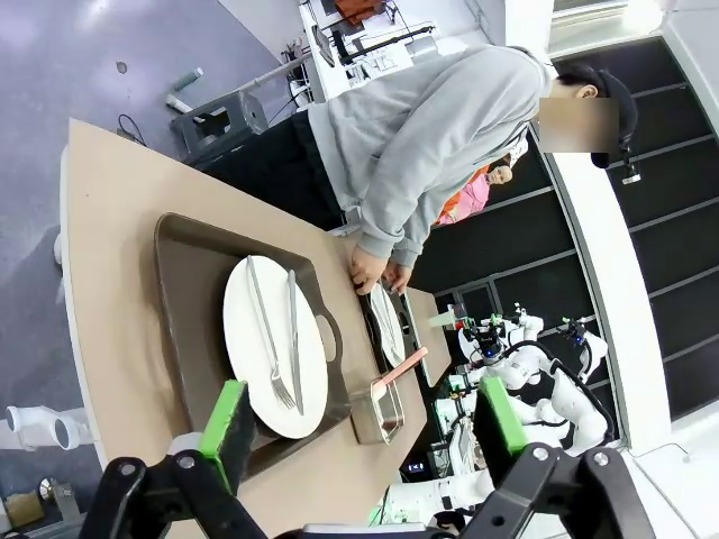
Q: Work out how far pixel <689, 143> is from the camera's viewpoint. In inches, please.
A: Close to 145.1 inches.
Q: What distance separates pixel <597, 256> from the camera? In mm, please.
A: Roughly 4041 millimeters from the viewpoint.
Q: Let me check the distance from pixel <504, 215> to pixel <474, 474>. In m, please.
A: approx 3.882 meters
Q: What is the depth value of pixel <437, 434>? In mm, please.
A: Its depth is about 2182 millimeters.
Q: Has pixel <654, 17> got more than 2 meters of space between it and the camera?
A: Yes.
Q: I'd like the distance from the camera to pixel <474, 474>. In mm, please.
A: Around 1140 millimeters.
